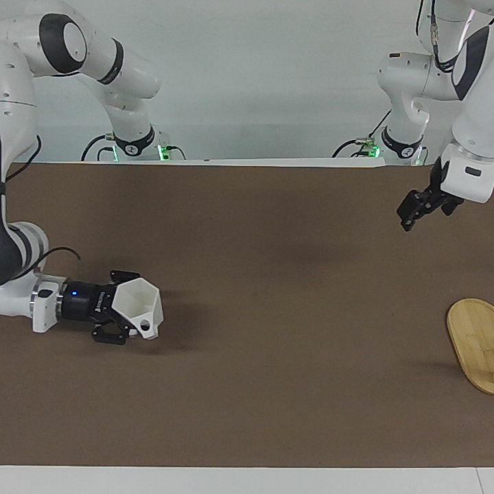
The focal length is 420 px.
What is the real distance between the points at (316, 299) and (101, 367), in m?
0.493
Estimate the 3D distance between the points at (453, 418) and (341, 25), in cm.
135.3
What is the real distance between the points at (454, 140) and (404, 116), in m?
0.680
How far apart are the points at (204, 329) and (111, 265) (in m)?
0.290
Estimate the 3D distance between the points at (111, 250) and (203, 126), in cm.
100.8
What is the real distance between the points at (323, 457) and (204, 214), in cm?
65.1
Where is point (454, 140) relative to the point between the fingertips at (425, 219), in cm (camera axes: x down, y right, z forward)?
-9.8, -3.1, -18.8
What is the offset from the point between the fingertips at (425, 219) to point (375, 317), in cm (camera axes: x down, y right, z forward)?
21.1, -4.0, 19.0
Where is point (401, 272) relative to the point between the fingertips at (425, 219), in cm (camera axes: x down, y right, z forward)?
11.1, 4.3, 26.2
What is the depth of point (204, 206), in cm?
115.1
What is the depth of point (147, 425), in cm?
82.1
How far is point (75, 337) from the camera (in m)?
0.922
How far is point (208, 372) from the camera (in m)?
0.882
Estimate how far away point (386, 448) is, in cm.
80.3
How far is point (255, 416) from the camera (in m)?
0.836
